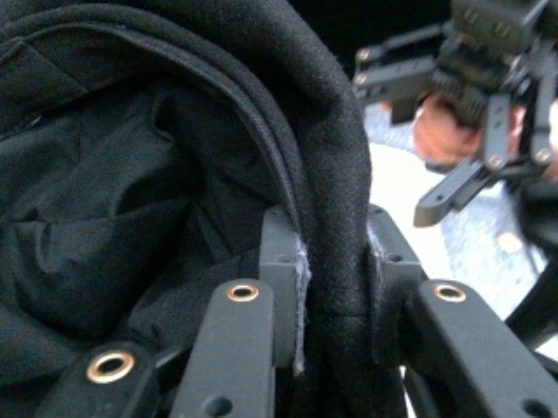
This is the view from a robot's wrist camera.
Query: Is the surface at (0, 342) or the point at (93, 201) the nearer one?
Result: The surface at (0, 342).
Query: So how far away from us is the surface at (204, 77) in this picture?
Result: 3.6 in.
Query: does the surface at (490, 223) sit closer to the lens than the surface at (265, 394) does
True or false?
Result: False.
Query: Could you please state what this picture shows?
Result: The picture shows a close view of a robotic gripper grasping the edge of a black fabric item, with another gripper out of focus in the background.
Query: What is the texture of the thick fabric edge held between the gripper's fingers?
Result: Fuzzy, like felt or wool
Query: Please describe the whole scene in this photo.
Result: Dark grey gripper fingers hold the thick edge of a piece of black fabric, which has folds of smoother dark lining on the left. In the upper right, a second, blurred gripper appears in front of what looks like part of a hand. A pale, brightly lit surface is visible behind it.
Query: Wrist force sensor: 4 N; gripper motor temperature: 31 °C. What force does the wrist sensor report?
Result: 4 N
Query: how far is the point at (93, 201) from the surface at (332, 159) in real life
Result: 3.9 in.
